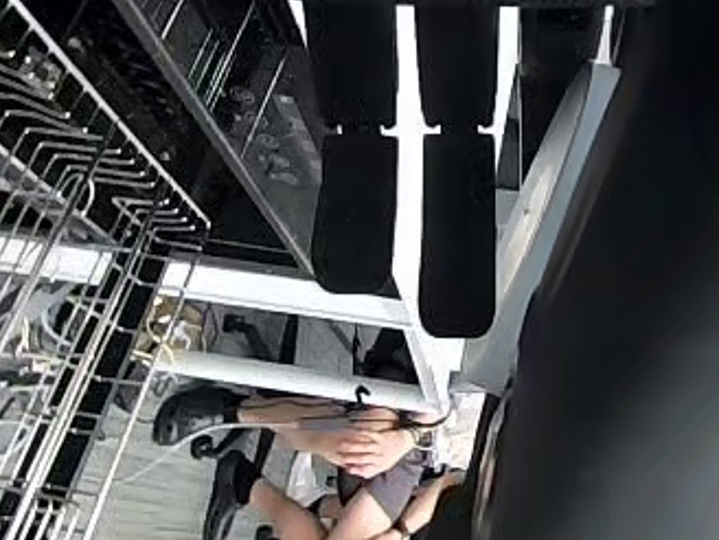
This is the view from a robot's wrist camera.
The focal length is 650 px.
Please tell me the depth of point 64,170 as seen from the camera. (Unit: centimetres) Estimated at 66.5 centimetres.
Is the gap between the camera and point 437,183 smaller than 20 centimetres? Yep
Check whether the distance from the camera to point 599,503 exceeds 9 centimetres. Nope
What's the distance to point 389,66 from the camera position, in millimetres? 130 millimetres.
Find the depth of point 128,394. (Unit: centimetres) 71.2 centimetres, roughly.
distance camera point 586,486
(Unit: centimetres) I'd say 6.2 centimetres.
